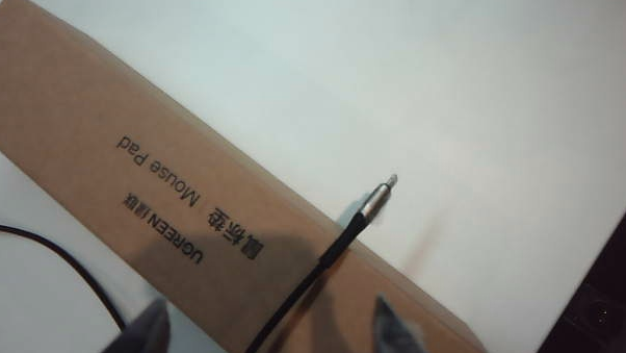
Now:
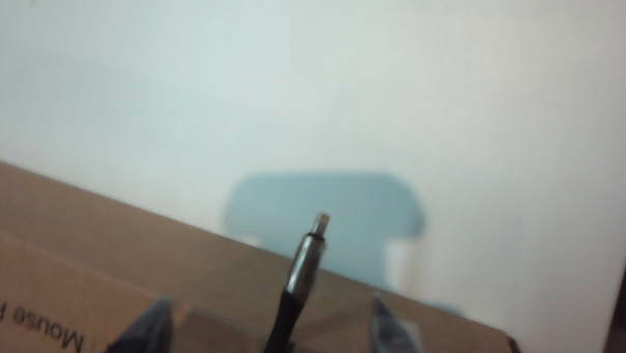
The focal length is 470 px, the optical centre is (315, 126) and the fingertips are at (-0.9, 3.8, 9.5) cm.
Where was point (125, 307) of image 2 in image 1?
[239, 186]
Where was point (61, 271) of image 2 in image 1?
[201, 147]
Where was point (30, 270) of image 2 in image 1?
[178, 138]
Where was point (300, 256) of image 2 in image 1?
[376, 194]
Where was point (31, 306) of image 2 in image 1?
[167, 163]
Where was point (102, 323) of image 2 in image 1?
[218, 191]
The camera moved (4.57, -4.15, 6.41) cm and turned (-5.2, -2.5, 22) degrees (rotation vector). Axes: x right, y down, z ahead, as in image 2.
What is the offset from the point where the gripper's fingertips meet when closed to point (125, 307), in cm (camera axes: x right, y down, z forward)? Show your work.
Same point in image 1: (239, 186)
Lens distortion: small
Without the rotation = (239, 186) rotated by (5.2, 2.5, -22) degrees = (280, 164)
Parallax in x = 280 − 125 = 155 px
Pixels from centre = 280 − 315 = -35 px
Depth = (focal length × move right − pixels from centre × move ahead) ÷ parallax = (470 × 4.57 − (-35) × 6.41) ÷ 155 = (2147.9 − (-224.35)) ÷ 155 = 2372.25 ÷ 155 = 15.3 cm
Right of the camera = (x − centre x) × depth ÷ focal length = (125 − 315) × 15.3 ÷ 470 = -6.2 cm
Down from the camera = (y − centre y) × depth ÷ focal length = (307 − 126) × 15.3 ÷ 470 = 5.9 cm
From the fingertips = (right, down, depth) − fingertips = (-6.2, 5.9, 15.3) − (-0.9, 3.8, 9.5) = (-5.3, 2.1, 5.8) cm
If I closed now, would that point be between the fingertips? no
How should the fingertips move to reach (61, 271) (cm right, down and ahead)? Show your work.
Same point in image 1: (201, 147)
Lens distortion: small
Without the rotation = (201, 147) rotated by (5.2, 2.5, -22) degrees = (230, 142)
Parallax in x = 230 − 61 = 169 px
Pixels from centre = 230 − 315 = -85 px
Depth = (focal length × move right − pixels from centre × move ahead) ÷ parallax = (470 × 4.57 − (-85) × 6.41) ÷ 169 = (2147.9 − (-544.85)) ÷ 169 = 2692.75 ÷ 169 = 15.9 cm
Right of the camera = (x − centre x) × depth ÷ focal length = (61 − 315) × 15.9 ÷ 470 = -8.6 cm
Down from the camera = (y − centre y) × depth ÷ focal length = (271 − 126) × 15.9 ÷ 470 = 4.9 cm
From the fingertips = (right, down, depth) − fingertips = (-8.6, 4.9, 15.9) − (-0.9, 3.8, 9.5) = (-7.7, 1.1, 6.4) cm
If I closed now, would that point be between the fingertips? no
